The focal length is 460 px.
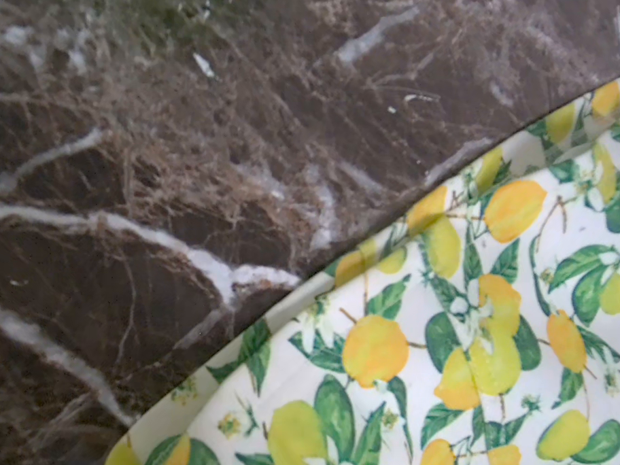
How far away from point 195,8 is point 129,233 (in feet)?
0.207

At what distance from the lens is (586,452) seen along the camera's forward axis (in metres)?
0.216

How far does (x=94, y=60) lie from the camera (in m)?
0.112

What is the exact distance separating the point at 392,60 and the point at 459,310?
0.085 meters

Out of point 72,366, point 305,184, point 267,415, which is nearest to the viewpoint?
point 72,366

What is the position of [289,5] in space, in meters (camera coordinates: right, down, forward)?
(-0.008, -0.065, 0.154)

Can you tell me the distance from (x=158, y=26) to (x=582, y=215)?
0.598ft

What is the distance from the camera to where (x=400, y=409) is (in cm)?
16.0

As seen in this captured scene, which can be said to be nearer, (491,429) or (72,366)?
(72,366)

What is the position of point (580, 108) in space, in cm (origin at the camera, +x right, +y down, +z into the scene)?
(10.9, -4.8, 25.1)

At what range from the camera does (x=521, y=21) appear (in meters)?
0.229

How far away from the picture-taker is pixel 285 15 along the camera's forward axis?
6.00 inches

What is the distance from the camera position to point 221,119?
0.135 m

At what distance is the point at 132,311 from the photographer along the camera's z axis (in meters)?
0.113

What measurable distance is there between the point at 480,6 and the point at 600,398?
0.501 feet

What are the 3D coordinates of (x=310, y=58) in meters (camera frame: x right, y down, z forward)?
(-0.002, -0.051, 0.158)

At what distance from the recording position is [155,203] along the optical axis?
120 millimetres

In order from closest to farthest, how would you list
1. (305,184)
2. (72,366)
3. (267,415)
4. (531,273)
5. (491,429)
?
1. (72,366)
2. (267,415)
3. (305,184)
4. (491,429)
5. (531,273)

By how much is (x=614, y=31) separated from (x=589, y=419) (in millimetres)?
167

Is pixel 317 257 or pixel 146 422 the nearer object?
pixel 146 422

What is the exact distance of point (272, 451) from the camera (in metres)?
0.122

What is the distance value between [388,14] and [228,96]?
0.237ft
